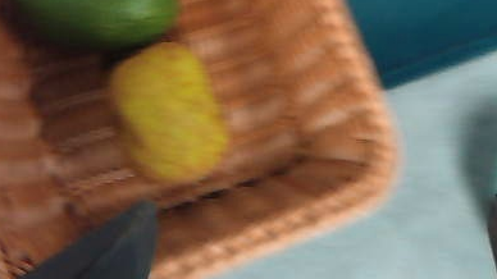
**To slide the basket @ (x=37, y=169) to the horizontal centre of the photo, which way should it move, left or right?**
right

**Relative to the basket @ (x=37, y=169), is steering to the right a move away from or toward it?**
away from

